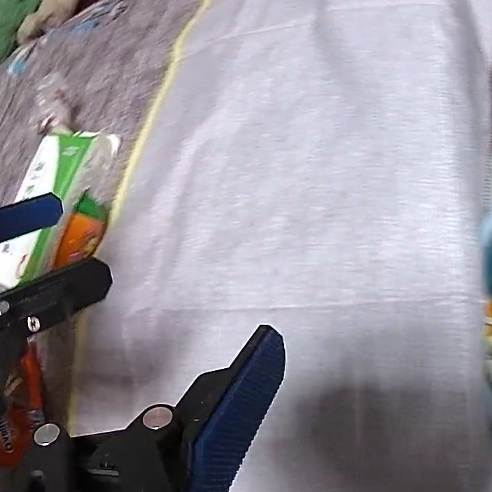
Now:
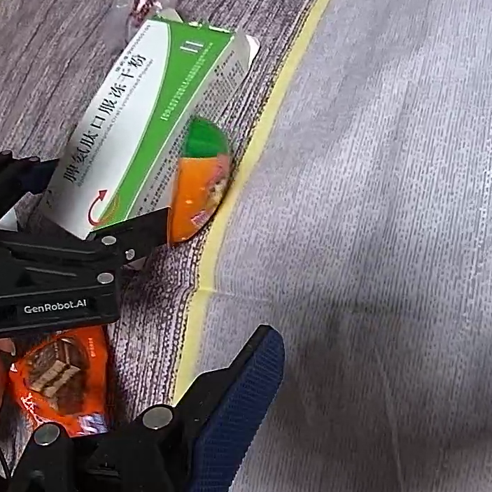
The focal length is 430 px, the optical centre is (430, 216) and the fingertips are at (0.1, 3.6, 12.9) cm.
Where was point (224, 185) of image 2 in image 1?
[95, 241]
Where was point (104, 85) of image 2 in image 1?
[22, 187]
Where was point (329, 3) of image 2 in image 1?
[163, 97]
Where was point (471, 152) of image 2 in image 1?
[231, 184]
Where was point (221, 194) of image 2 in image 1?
[93, 247]
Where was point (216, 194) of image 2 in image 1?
[89, 247]
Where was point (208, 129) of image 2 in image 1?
[82, 205]
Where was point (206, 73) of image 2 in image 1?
[79, 167]
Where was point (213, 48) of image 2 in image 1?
[83, 149]
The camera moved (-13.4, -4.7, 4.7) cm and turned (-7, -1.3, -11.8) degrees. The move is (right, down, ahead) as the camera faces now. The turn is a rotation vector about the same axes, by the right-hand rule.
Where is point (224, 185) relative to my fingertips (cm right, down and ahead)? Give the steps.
Same point in image 1: (95, 241)
Lens distortion: too large to triangulate
Depth ≈ 19.8 cm
Right of the camera ≈ -10.3 cm
Down from the camera ≈ -1.5 cm
Offset = (right, down, depth) - fingertips = (-10.3, -1.5, 19.8) - (0.1, 3.6, 12.9) = (-10.4, -5.1, 6.9) cm
If I closed now, would that point be between the fingertips? no
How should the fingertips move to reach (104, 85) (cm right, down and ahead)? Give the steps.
Same point in image 1: (22, 187)
Lens distortion: too large to triangulate
Depth ≈ 19.4 cm
Right of the camera ≈ -19.5 cm
Down from the camera ≈ -7.9 cm
Offset = (right, down, depth) - fingertips = (-19.5, -7.9, 19.4) - (0.1, 3.6, 12.9) = (-19.6, -11.5, 6.5) cm
If I closed now, would that point be between the fingertips? no
